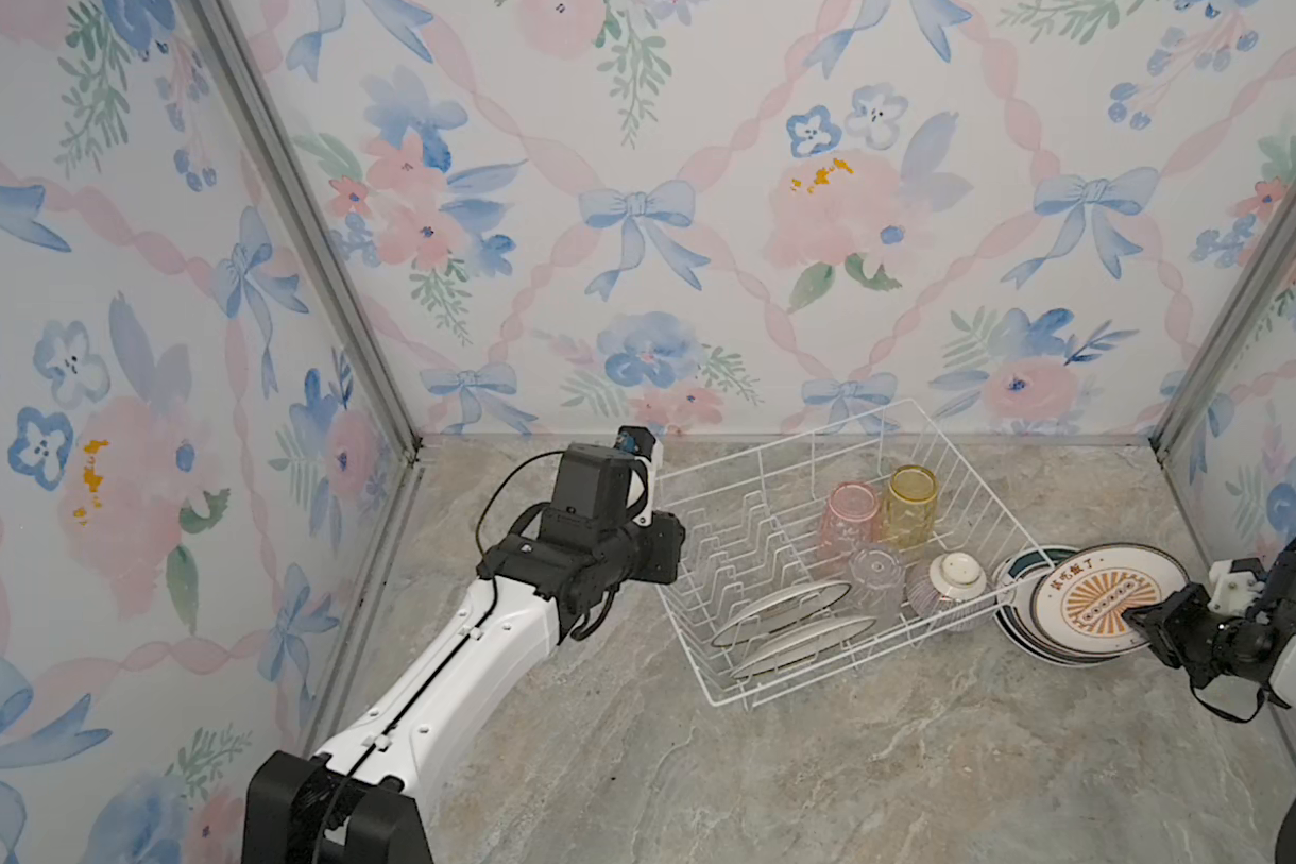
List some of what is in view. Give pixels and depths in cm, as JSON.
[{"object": "clear glass cup", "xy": [869, 587], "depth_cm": 93.2}, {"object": "pink glass cup", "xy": [850, 534], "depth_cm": 103.2}]
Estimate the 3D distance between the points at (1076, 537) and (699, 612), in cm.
54.9
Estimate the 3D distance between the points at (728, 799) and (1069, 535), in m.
0.611
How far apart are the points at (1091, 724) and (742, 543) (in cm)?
48.8
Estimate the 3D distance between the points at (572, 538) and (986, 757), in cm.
56.5
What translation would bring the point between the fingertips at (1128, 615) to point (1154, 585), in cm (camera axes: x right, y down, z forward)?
3.5, -3.5, 0.9
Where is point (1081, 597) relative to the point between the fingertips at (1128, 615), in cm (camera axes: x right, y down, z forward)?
-3.5, -1.7, 4.6
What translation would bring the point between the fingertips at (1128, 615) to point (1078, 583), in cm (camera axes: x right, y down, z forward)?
-3.0, -3.2, 6.6
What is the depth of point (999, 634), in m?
1.010
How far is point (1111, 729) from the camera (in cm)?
94.0
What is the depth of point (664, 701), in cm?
95.7
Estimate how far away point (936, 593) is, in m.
0.978
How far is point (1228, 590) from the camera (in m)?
0.859
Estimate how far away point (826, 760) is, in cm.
91.2
